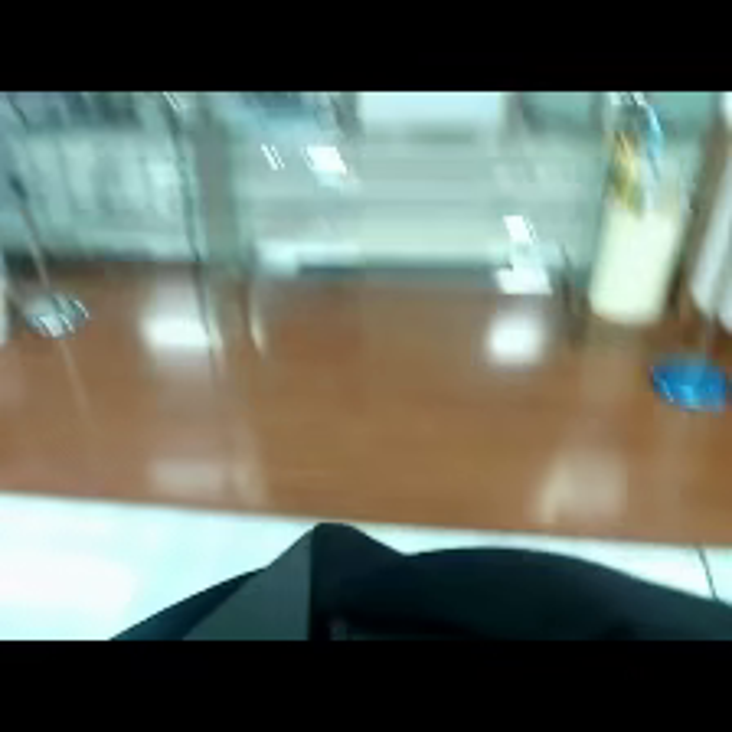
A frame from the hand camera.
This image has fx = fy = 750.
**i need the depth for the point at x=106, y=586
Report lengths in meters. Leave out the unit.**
0.891

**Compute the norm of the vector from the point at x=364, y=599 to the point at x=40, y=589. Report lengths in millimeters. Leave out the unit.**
837

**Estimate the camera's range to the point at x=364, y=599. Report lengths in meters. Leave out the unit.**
0.148

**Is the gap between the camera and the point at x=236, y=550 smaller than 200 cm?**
Yes.

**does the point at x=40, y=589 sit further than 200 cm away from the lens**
No.

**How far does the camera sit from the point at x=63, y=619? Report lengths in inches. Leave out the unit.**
33.7

